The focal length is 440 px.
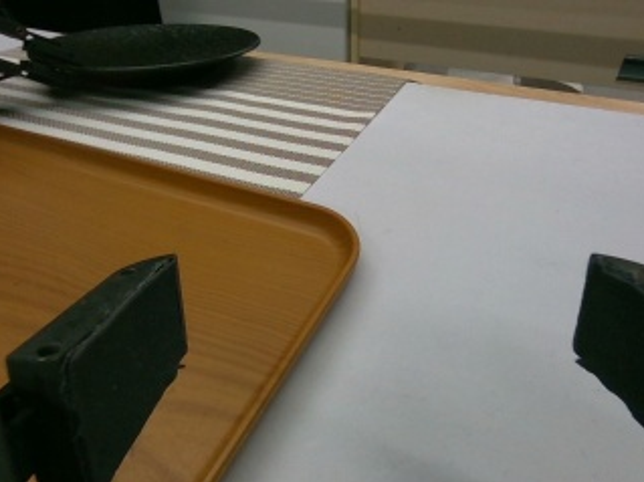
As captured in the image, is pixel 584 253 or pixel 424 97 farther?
pixel 424 97

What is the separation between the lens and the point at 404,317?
18.0cm

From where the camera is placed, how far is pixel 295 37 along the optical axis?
1488 millimetres

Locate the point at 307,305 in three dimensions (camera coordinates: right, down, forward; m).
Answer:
(-0.006, 0.027, 0.183)

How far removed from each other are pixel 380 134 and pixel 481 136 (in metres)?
0.072

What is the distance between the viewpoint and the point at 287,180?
10.54 inches

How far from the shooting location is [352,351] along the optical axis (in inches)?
6.57

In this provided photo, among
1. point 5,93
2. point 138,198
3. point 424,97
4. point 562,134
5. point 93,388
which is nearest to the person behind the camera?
point 93,388

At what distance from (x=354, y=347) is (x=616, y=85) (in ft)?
4.557

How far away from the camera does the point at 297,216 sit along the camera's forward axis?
22.5 centimetres

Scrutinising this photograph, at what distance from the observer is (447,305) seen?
0.184 m

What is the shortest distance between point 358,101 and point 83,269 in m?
0.246

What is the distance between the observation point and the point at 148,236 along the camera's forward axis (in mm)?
222

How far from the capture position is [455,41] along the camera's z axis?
1.316 m

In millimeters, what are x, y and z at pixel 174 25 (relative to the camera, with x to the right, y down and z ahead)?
(-165, -243, 499)

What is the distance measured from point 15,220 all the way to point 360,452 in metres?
0.214

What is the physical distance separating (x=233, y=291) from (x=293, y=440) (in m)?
0.072

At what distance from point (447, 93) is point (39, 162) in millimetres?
312

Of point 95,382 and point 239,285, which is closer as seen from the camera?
point 95,382

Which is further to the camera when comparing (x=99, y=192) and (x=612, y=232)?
(x=99, y=192)

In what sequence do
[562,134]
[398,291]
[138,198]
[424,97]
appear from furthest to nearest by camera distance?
[424,97] > [562,134] > [138,198] > [398,291]

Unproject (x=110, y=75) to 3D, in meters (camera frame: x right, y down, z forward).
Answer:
(-0.185, -0.145, 0.391)

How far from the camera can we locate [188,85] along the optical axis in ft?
1.314
